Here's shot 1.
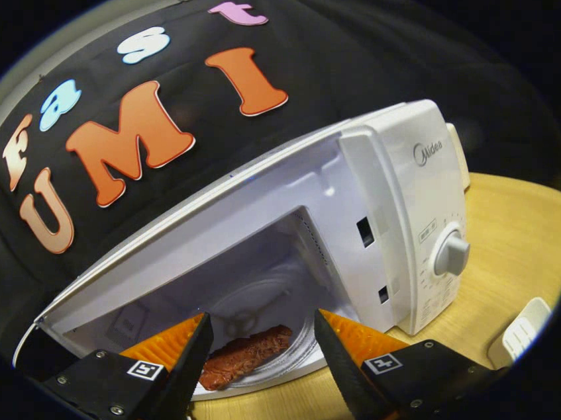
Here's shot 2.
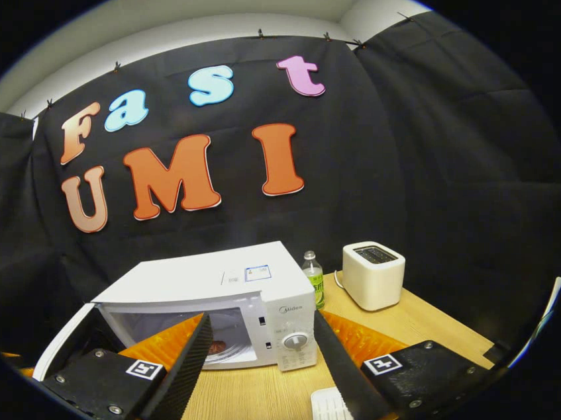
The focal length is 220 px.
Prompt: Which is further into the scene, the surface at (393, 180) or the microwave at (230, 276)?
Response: the surface at (393, 180)

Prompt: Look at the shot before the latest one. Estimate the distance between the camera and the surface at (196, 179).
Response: about 553 mm

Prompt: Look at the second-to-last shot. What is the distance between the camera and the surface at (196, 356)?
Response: about 85 mm

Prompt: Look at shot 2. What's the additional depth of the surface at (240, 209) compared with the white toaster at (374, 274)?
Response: about 312 mm

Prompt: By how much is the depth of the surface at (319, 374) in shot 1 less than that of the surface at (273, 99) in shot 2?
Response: 595 mm

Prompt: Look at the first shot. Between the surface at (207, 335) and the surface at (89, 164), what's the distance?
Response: about 654 mm

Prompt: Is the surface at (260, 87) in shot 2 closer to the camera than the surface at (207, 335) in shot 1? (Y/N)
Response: N

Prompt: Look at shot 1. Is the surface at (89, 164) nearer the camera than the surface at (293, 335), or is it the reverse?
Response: the surface at (293, 335)

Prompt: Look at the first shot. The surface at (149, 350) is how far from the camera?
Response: about 69 mm

